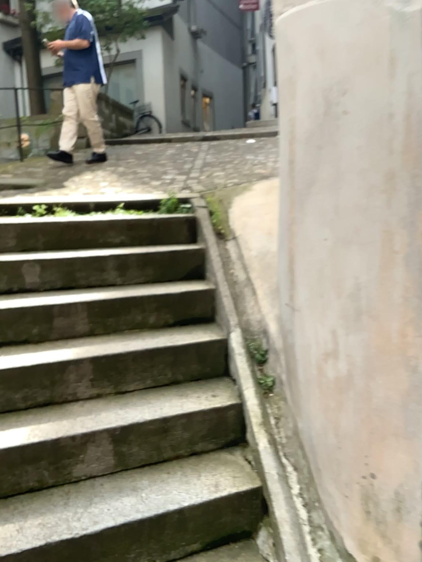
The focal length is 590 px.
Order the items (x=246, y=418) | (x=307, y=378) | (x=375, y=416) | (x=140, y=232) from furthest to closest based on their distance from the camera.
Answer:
1. (x=140, y=232)
2. (x=246, y=418)
3. (x=307, y=378)
4. (x=375, y=416)

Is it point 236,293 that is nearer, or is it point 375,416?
point 375,416

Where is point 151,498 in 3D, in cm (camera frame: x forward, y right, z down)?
(196, -20, 72)

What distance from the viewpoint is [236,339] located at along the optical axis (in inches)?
103

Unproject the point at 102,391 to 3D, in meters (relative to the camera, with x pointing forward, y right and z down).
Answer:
(2.46, -0.46, 0.46)

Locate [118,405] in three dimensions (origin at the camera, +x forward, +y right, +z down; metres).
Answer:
(2.36, -0.37, 0.50)

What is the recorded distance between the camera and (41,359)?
7.73 feet

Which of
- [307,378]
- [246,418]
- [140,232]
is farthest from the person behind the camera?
[140,232]

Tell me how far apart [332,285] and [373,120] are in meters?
0.49

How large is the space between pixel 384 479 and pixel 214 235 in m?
2.03

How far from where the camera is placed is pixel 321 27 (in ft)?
5.90

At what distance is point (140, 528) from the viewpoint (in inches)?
73.8

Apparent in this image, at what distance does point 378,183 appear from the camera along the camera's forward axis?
1.69m

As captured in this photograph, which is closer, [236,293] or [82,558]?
[82,558]

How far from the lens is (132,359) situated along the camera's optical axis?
252 cm

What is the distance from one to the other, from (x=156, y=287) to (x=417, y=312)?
1597mm

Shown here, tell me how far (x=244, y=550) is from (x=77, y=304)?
1334mm

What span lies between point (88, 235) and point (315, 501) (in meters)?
2.01

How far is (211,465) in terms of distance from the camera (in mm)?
2188

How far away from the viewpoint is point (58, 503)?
1.92 meters

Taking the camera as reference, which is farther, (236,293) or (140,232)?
(140,232)

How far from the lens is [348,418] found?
176 cm

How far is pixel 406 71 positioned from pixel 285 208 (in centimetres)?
53
